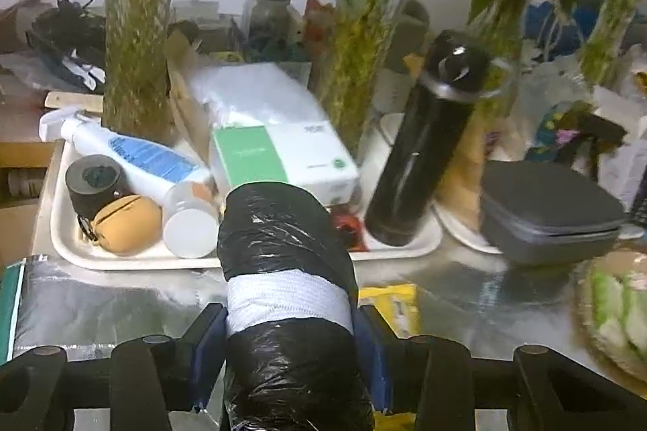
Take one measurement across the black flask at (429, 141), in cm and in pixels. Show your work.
True size ≈ 6.2 cm
Edges: (398, 128), (455, 152)
Apparent size = √((455 − 398)² + (152 − 128)²) = 62 px
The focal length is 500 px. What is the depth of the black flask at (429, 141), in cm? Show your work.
Distance from the camera = focal length × true size ÷ apparent size = 500 × 6.2 ÷ 62 = 50.0 cm
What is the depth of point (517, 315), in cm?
50.6
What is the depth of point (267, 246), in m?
0.154
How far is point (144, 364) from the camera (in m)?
0.090
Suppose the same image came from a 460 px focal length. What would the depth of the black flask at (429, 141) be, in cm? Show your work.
Distance from the camera = focal length × true size ÷ apparent size = 460 × 6.2 ÷ 62 = 46.0 cm
